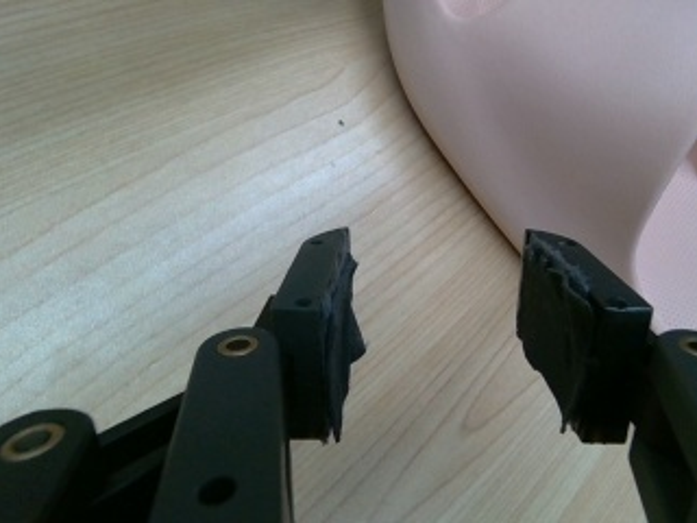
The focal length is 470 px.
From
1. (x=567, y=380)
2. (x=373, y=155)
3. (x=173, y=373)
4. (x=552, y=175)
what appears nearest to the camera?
(x=567, y=380)

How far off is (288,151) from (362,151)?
1.07 inches

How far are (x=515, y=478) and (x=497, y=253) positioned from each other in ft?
0.26

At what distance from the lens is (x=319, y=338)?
75mm

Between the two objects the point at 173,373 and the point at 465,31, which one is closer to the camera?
the point at 173,373

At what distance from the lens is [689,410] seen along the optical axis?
5.6 cm

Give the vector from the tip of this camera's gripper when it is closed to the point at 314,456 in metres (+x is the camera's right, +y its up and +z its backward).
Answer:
(-0.030, -0.050, -0.025)

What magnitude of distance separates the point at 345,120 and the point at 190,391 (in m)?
0.13

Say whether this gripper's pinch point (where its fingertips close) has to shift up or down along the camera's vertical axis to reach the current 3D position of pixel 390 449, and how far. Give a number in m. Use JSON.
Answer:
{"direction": "down", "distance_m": 0.051}

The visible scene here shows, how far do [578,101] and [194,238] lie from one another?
0.414ft

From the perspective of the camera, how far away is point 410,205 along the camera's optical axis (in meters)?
0.17

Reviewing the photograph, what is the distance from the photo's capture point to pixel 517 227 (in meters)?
0.17

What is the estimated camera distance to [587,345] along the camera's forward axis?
0.07 metres

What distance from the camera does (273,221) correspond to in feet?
0.50

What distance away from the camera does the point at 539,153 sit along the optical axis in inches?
6.00

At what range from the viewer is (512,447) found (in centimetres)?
15.7

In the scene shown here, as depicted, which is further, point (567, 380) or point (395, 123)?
point (395, 123)

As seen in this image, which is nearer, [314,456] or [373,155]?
[314,456]

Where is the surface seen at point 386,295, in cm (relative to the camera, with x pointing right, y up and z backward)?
(1.3, -1.1, -15.9)

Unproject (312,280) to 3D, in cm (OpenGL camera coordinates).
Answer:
(-0.6, -0.3, -8.4)

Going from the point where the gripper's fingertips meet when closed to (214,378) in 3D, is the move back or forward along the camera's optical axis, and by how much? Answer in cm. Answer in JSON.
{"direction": "back", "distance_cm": 4.4}

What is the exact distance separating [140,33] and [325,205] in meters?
0.08

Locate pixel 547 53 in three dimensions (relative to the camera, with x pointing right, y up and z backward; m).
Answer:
(0.064, 0.067, -0.146)

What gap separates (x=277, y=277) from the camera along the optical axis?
149 millimetres

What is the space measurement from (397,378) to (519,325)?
0.195 ft

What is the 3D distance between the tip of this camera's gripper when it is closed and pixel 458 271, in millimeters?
63

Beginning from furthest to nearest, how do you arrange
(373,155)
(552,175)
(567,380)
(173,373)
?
(373,155)
(552,175)
(173,373)
(567,380)
